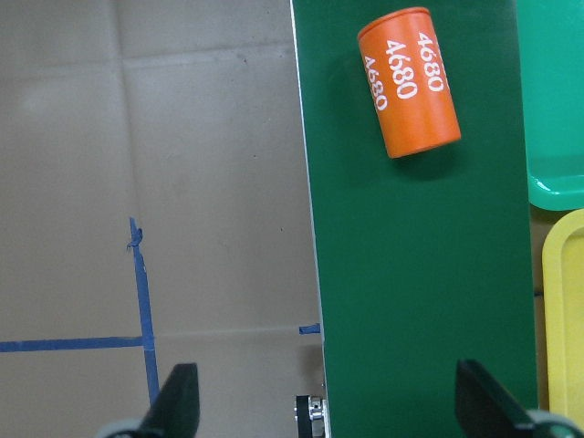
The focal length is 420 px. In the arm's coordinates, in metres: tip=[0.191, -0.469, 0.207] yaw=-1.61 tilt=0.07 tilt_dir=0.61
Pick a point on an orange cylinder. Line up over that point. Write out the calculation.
Orange cylinder: at (398, 43)
Going straight down, the gripper lands at: (320, 295)
Gap right in the image ≈ 0.049 m
Gap up in the image ≈ 0.160 m
Image right, in the arm's axes = (cos(yaw), sin(yaw)) = (cos(-1.61), sin(-1.61)) = (-0.039, -0.999)
Image up, in the arm's axes = (-sin(yaw), cos(yaw)) = (0.999, -0.039)
Move = gap right · image right + gap up · image up = 0.049 · (-0.039, -0.999) + 0.160 · (0.999, -0.039) = (0.158, -0.055) m
New position = tip + move = (0.191, -0.469) + (0.158, -0.055) = (0.349, -0.524) m
Distance to move = √(0.158² + (-0.055)²) = 0.167 m
Lined up before moving (within 0.02 m)? 0.167 ≥ 0.02, so no
